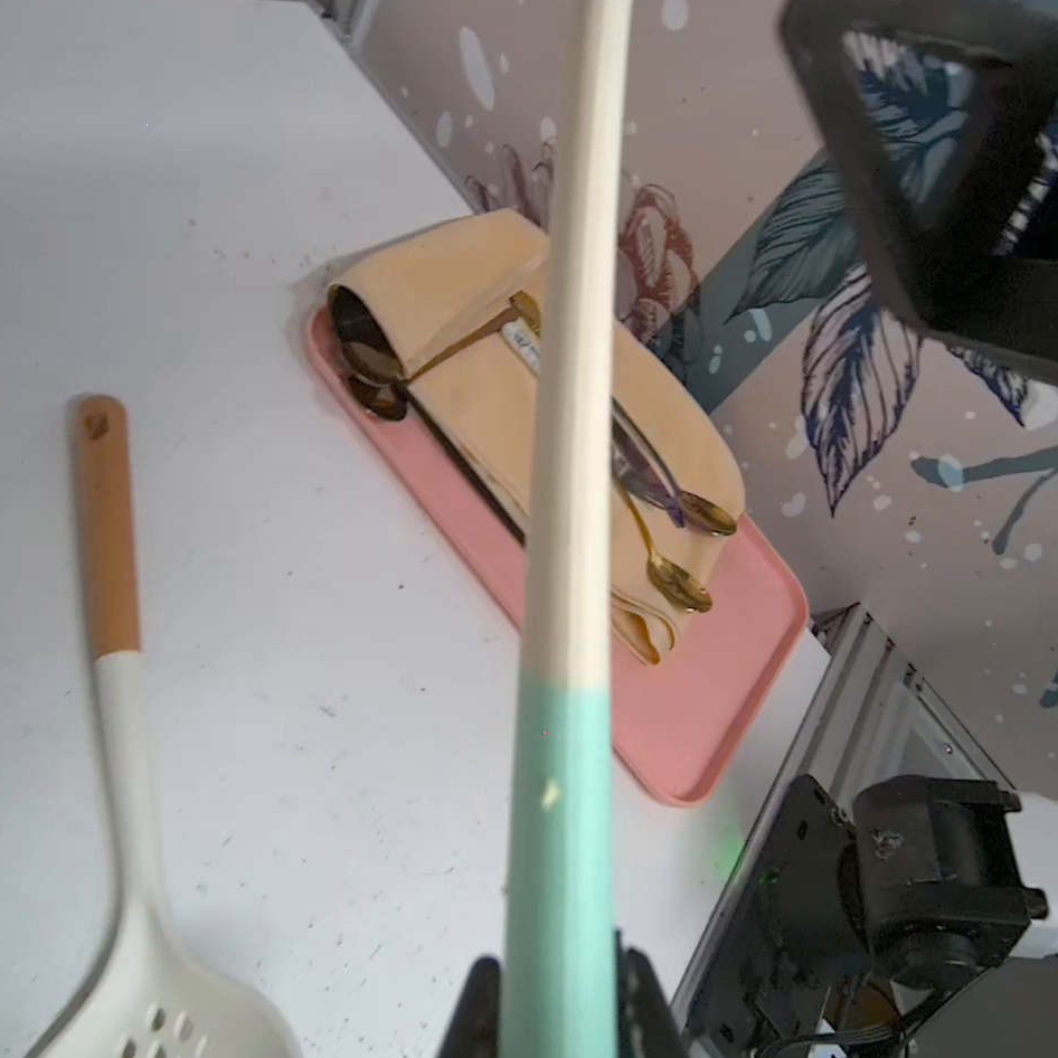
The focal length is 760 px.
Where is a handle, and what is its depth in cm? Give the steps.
Location: (100, 419)
Opposite edges: (98, 396), (114, 650)
Span in the image = √((114 - 98)² + (650 - 396)²) = 255 px
Real span ≈ 11.8 cm
Distance from the camera = focal length · real span / span in the image = 760 · 11.8 / 255 = 35.2 cm
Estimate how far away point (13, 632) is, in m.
0.312
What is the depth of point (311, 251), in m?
0.518
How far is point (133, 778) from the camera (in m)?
0.307
